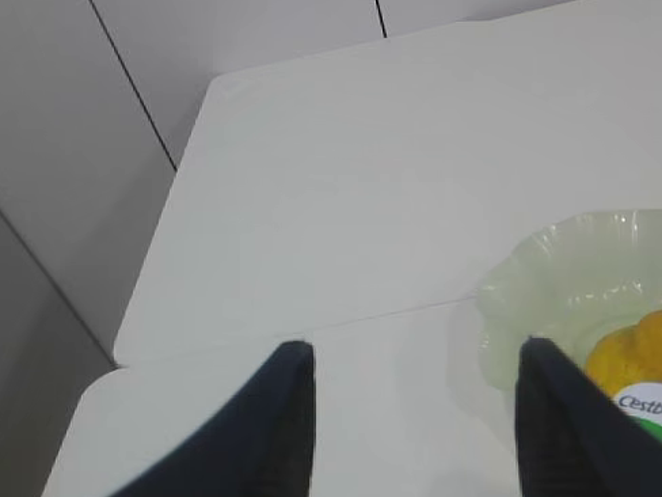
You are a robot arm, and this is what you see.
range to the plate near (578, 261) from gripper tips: 42 cm.
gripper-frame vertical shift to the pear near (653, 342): 14 cm down.
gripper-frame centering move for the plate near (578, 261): 13 cm right and 15 cm down.
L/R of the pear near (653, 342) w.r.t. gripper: Right.
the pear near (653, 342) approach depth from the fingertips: 23 cm.
